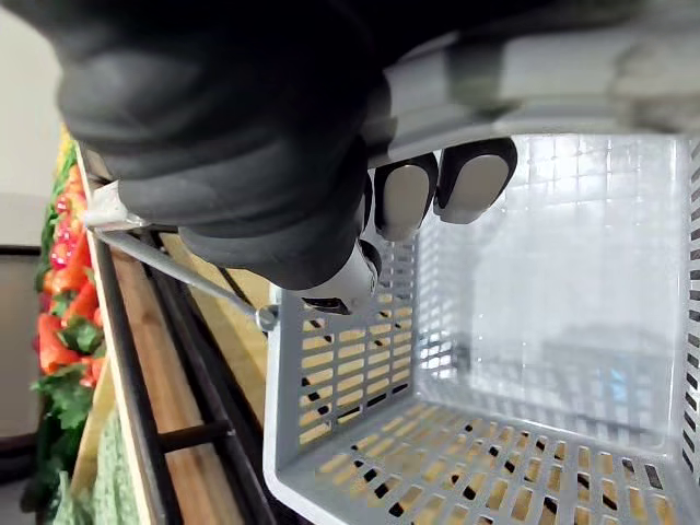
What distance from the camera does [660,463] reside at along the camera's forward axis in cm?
23.3

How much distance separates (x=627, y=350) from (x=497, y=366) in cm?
10.1

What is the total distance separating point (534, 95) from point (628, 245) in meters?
0.274

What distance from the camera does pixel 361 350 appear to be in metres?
0.316

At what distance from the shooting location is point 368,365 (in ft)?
1.048

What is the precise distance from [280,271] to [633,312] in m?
0.303

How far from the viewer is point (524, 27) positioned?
0.053 metres

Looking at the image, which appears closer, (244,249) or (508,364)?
(244,249)

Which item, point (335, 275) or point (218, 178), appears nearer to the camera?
point (218, 178)

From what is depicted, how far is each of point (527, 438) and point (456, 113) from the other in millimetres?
306

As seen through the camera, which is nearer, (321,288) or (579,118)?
(579,118)

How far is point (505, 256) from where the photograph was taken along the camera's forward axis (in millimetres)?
314

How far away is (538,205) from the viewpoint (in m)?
0.295

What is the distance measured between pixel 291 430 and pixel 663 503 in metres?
0.250

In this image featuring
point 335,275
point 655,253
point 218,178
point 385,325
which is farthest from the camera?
point 385,325

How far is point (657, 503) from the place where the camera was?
0.666 ft

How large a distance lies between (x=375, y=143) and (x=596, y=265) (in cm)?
28.2

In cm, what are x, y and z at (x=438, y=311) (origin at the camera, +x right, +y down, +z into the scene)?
(10.5, 4.0, 35.9)

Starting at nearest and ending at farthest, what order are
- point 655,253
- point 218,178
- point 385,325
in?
point 218,178 < point 655,253 < point 385,325

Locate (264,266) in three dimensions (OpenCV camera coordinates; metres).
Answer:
(-0.018, -0.002, 0.077)

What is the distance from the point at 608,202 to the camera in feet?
0.871

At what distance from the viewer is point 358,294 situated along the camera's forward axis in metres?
0.109

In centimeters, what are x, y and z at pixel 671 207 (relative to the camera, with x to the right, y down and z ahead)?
(24.5, -5.0, 24.1)
